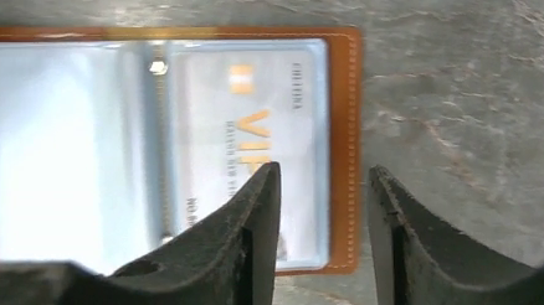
To get to the card holder at (103, 138) in this view, which way must the whitish VIP credit card slide, left or right?

Left

Does the gripper undershoot the whitish VIP credit card with its fingertips when it advances 20 millimeters in its pointing direction?

Yes

